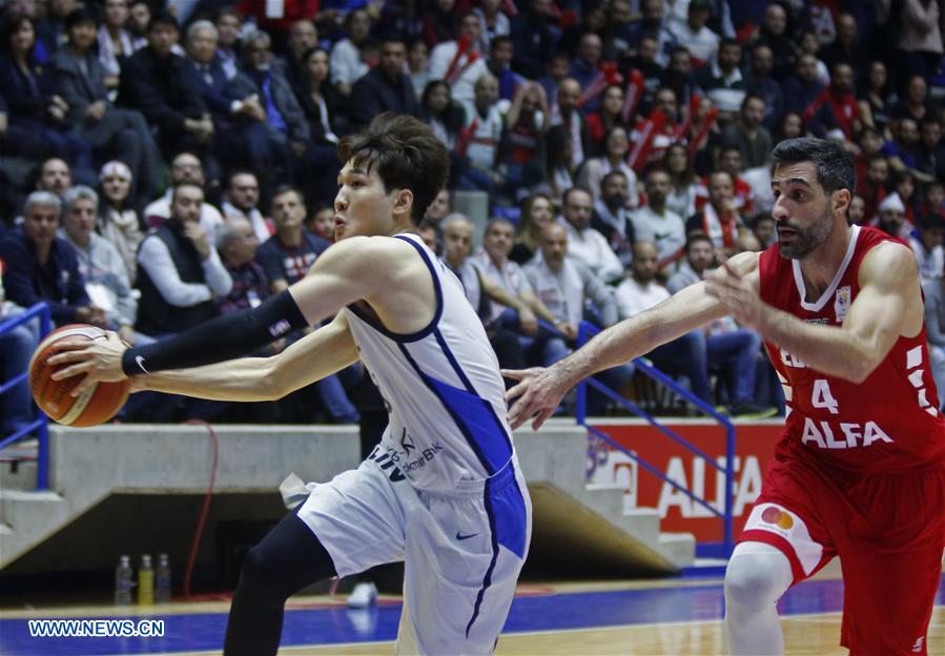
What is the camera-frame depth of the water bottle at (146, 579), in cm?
851.6
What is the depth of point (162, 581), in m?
8.59
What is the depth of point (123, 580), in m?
8.39
